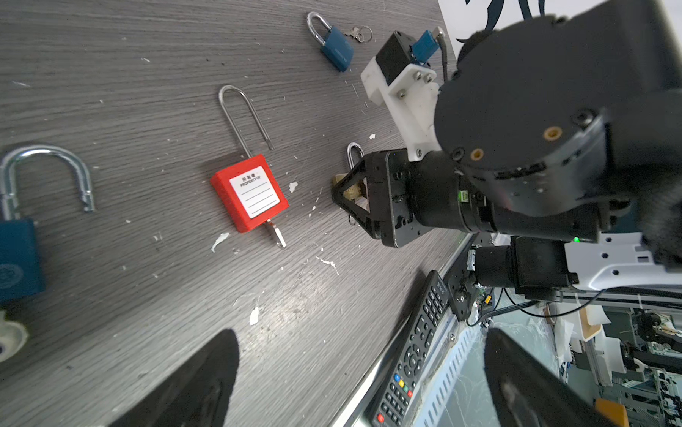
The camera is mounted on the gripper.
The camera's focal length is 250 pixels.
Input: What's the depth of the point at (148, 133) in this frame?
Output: Roughly 17.7 cm from the viewpoint.
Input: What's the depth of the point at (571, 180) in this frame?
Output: Roughly 7.8 cm from the viewpoint.
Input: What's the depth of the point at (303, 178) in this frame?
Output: Roughly 24.9 cm from the viewpoint.
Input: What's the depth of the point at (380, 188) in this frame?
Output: Roughly 17.8 cm from the viewpoint.
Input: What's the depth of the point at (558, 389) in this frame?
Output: Roughly 6.2 cm from the viewpoint.
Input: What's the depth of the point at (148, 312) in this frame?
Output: Roughly 16.8 cm from the viewpoint.
